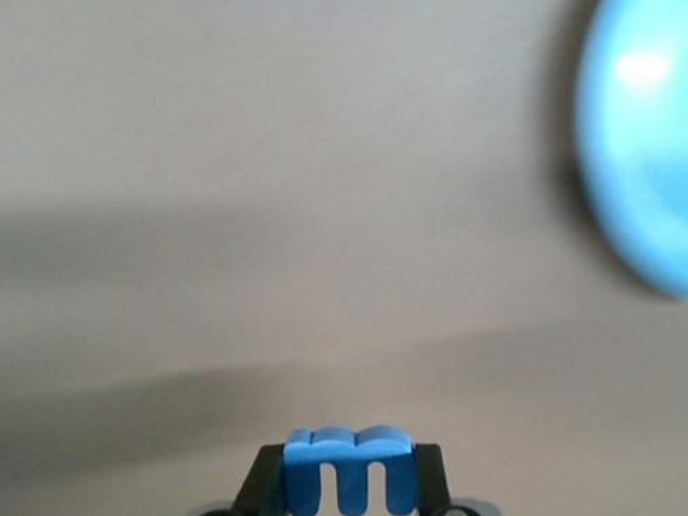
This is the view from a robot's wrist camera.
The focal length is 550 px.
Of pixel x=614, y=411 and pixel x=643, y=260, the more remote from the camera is pixel x=614, y=411.
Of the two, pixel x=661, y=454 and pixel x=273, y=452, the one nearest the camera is pixel x=273, y=452.
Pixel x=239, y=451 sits 10.4 in from the camera.
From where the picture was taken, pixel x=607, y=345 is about 10.9 in away.
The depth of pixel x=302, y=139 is 9.4 in.
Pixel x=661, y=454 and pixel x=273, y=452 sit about 10.0 in from each other.
